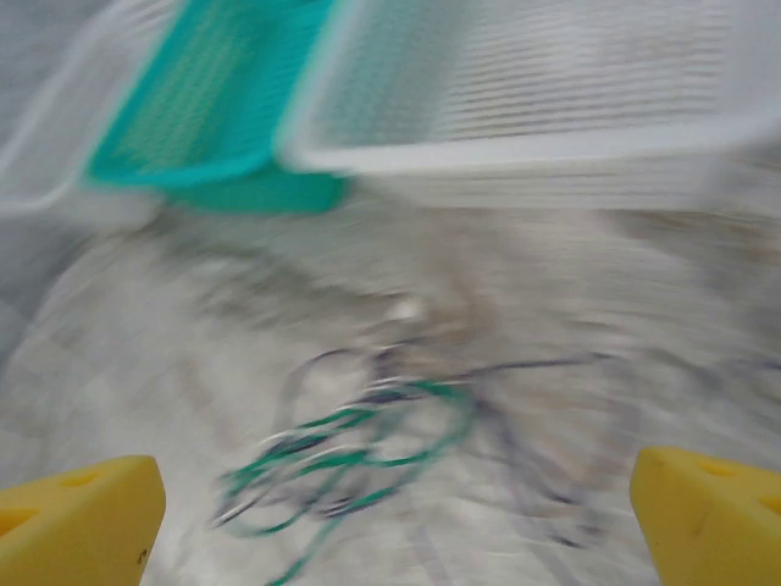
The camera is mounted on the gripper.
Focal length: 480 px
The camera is 0.26 m above the table.
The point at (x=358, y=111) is 0.07 m above the table.
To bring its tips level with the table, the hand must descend 0.17 m.
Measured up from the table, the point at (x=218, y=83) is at 0.04 m.
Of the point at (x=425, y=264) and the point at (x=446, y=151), the point at (x=446, y=151) is higher.
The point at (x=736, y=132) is 0.10 m above the table.
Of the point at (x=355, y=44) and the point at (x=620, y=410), the point at (x=620, y=410) is lower.
